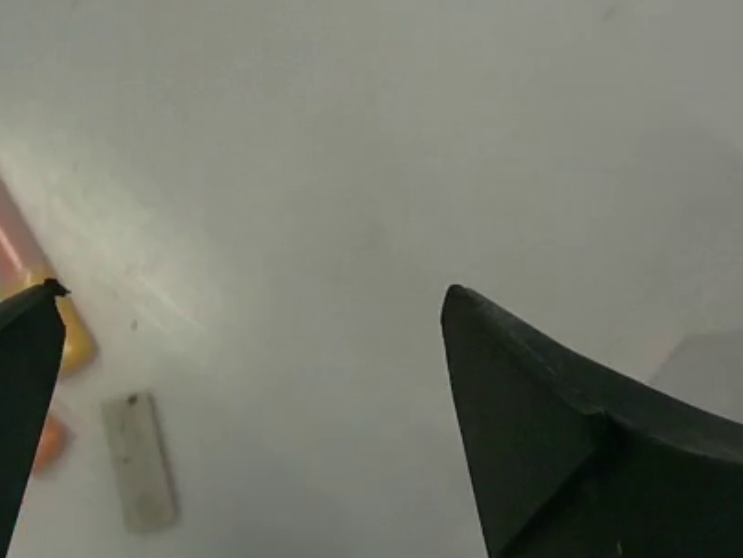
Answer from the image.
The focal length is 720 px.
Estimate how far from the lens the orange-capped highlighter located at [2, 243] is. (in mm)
The camera is 316mm from the orange-capped highlighter located at [2, 243].
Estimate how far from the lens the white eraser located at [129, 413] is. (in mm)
The camera is 314mm from the white eraser located at [129, 413].
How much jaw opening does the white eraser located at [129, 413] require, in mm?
22mm, roughly.
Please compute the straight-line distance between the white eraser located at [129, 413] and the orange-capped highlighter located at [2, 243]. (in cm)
Approximately 9.3cm.
